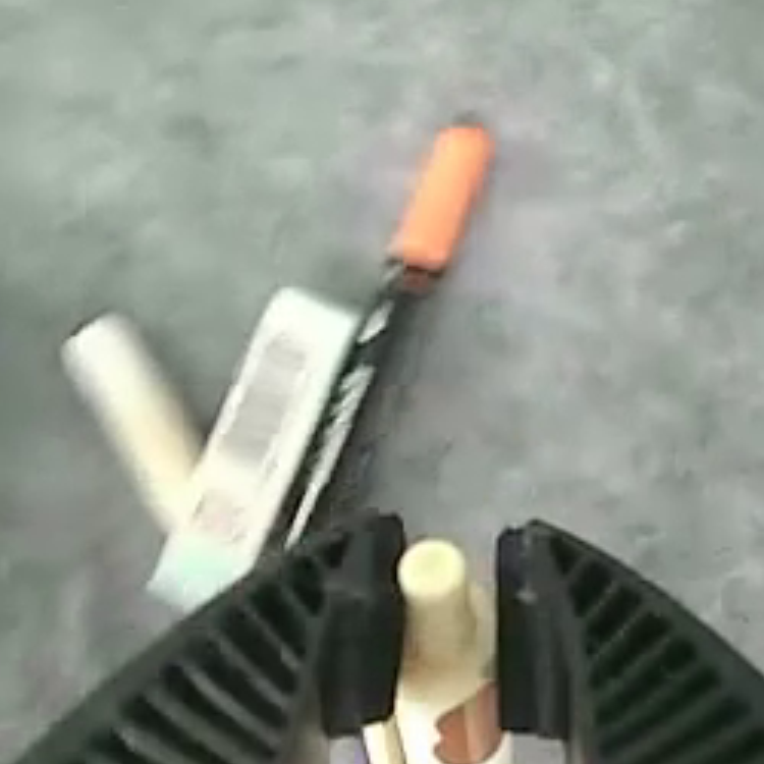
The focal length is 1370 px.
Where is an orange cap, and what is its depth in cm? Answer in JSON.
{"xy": [459, 154], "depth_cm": 25.5}
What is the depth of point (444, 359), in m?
0.27
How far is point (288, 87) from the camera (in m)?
0.27
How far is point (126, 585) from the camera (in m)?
0.28
